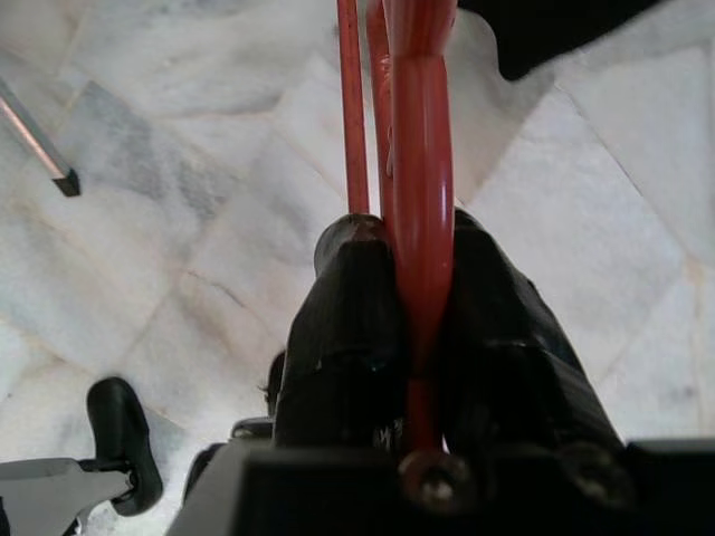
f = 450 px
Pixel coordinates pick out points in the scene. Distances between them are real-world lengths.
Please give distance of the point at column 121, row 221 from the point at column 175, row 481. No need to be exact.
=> Approx. 15 inches
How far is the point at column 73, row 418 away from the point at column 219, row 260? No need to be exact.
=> Approx. 12 inches
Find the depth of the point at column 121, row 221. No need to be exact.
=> Approx. 25 inches
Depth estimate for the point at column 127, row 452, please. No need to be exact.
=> Approx. 24 inches
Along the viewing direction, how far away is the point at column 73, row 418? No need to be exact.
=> Approx. 25 inches
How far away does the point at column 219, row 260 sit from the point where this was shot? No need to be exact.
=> Approx. 25 inches
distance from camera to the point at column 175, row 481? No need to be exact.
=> Approx. 25 inches
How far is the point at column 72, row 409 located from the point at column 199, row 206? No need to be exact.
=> Approx. 13 inches
